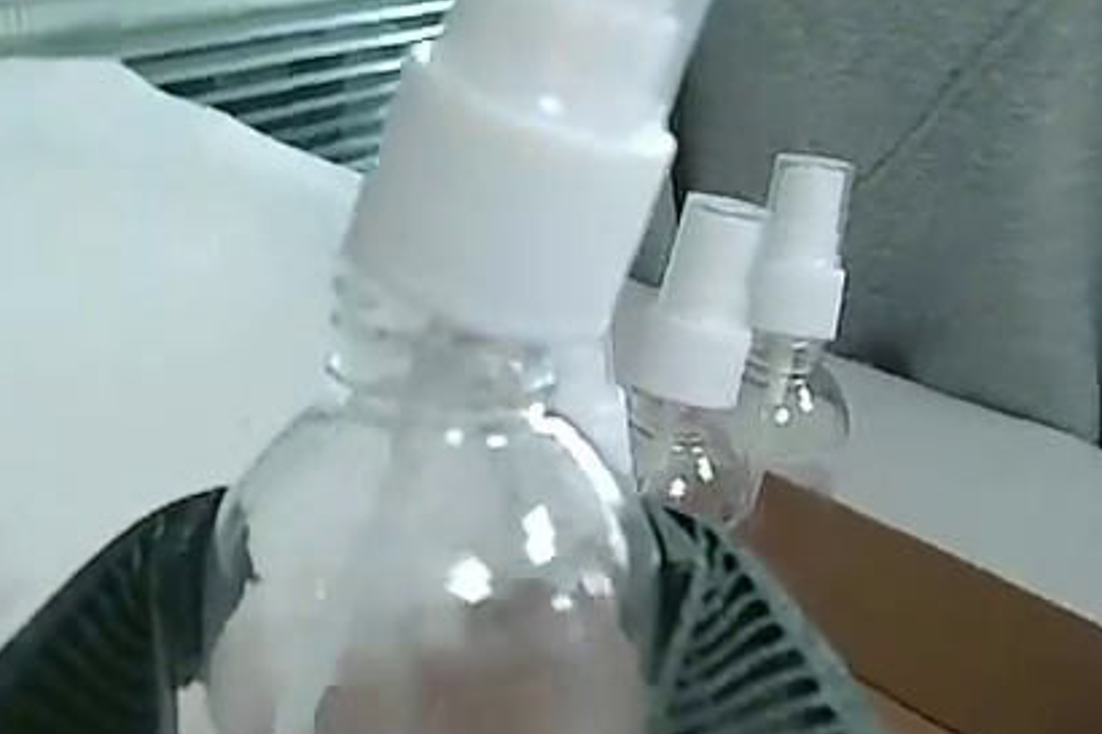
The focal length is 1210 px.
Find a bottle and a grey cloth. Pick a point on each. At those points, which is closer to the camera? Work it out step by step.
Bottle: pixel (686, 356), depth ≈ 26.9 cm
Grey cloth: pixel (1046, 84), depth ≈ 44.8 cm
Compare the depths: 26.9 < 44.8
Closer to the camera: bottle
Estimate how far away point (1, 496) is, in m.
0.390
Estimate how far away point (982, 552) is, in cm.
43.4
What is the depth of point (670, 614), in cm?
11.6
